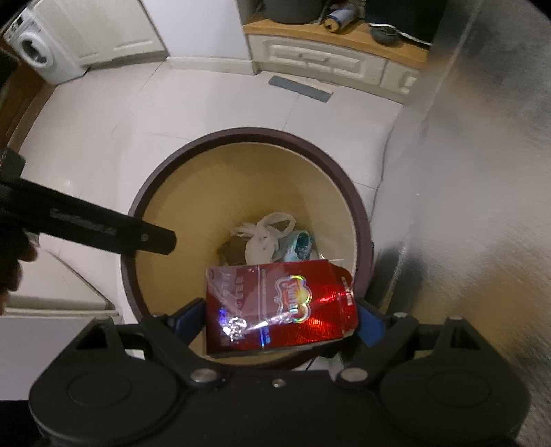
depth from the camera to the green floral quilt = Green floral quilt not visible.
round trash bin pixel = (x=241, y=132)
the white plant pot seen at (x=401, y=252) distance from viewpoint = Not in the image.
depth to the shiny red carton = 119 millimetres.
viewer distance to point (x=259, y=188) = 343 millimetres.
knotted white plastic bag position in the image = (x=262, y=241)
